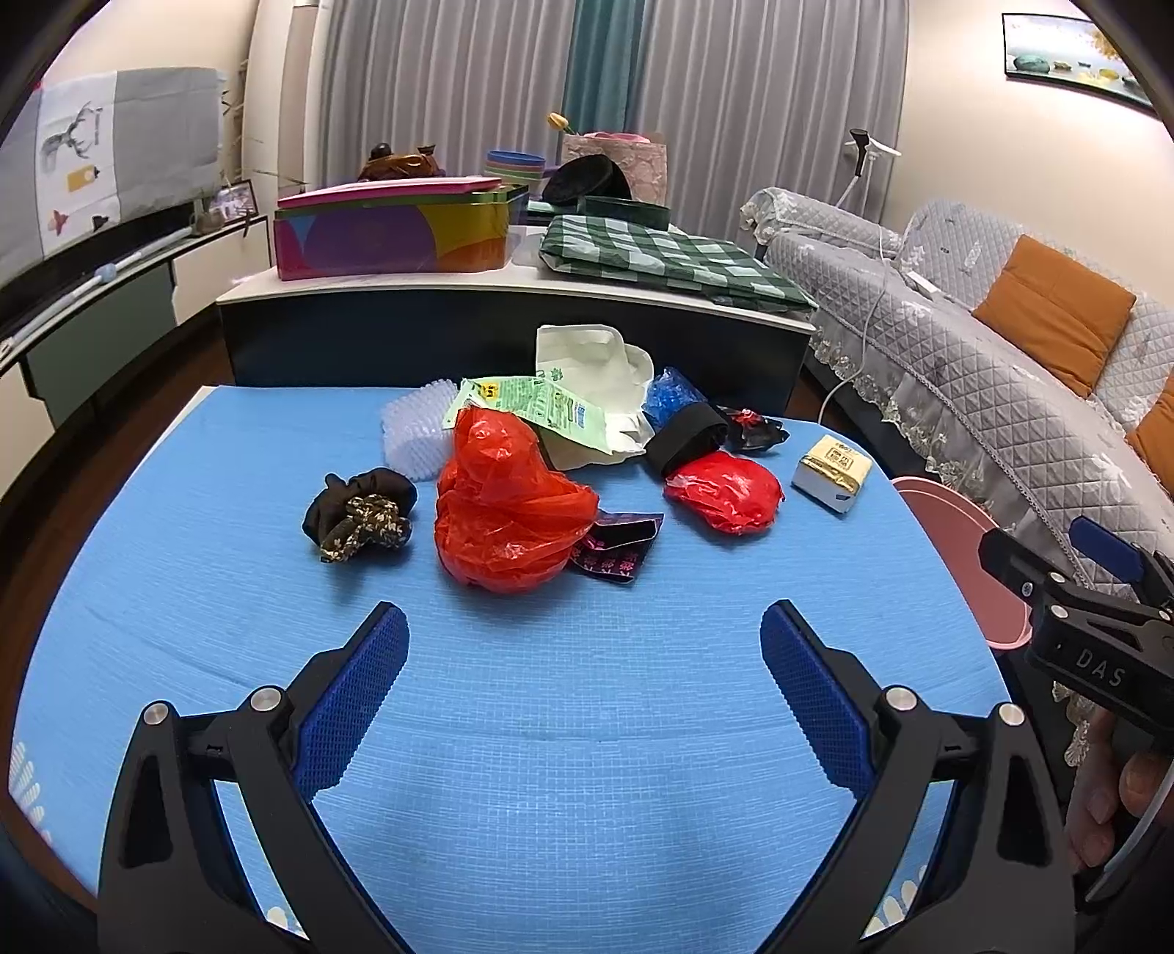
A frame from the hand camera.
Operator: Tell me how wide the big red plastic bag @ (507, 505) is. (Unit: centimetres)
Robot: 7.7 cm
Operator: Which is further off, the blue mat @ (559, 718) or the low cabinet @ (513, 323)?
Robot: The low cabinet
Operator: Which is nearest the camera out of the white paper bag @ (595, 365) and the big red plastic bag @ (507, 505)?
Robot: The big red plastic bag
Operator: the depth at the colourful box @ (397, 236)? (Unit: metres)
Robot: 0.336 m
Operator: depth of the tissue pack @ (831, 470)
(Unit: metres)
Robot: 0.320 m
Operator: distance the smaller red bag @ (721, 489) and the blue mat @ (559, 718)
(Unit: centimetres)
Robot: 17.8 cm
